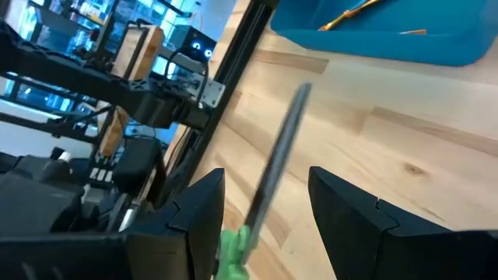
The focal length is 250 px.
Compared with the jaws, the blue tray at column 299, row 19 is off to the right.
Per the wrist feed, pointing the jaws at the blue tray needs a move up.
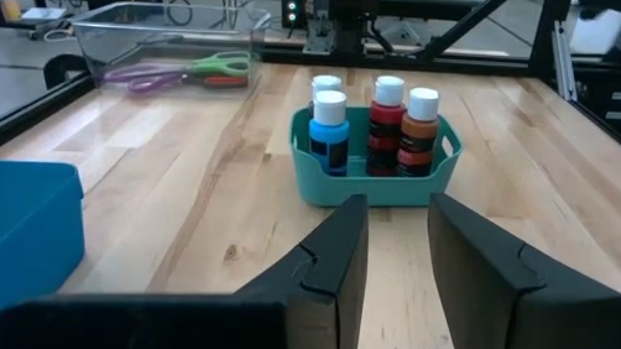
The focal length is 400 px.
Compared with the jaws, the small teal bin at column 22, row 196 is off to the left.
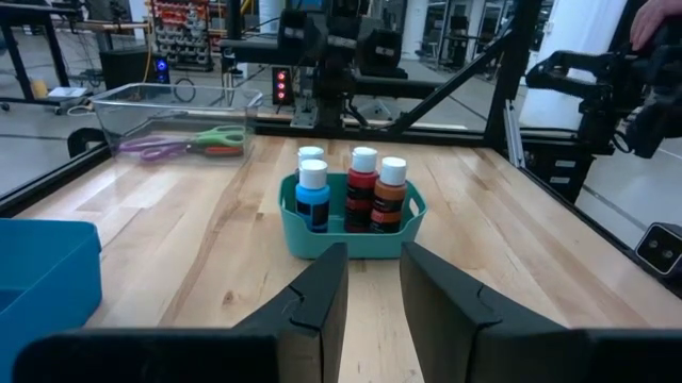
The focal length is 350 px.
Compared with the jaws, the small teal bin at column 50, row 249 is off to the left.
